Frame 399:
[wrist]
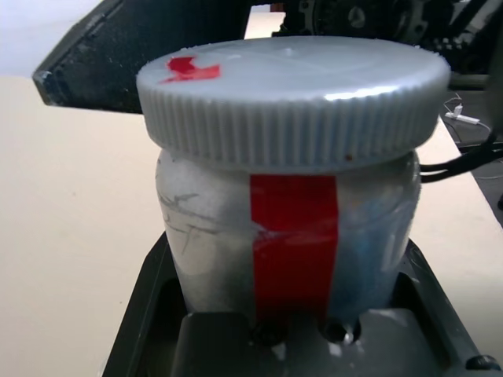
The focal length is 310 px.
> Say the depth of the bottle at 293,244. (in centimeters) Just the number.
6.0
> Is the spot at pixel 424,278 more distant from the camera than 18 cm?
no
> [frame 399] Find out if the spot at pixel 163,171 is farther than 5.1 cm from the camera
yes
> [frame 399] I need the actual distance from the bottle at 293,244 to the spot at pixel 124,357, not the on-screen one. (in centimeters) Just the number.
4.3
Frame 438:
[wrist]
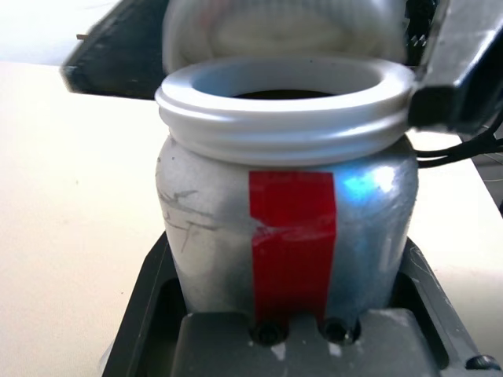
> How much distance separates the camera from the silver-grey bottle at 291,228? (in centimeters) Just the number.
5.6
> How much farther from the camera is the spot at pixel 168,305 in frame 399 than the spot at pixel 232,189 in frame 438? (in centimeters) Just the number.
2.2
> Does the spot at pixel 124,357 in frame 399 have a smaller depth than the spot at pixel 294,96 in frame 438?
yes
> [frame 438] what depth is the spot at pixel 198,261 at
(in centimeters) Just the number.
6.6
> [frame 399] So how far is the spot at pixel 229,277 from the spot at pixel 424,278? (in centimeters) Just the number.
4.9
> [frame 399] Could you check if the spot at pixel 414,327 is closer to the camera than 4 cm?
no
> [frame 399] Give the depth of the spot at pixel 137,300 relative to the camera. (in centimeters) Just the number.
7.5
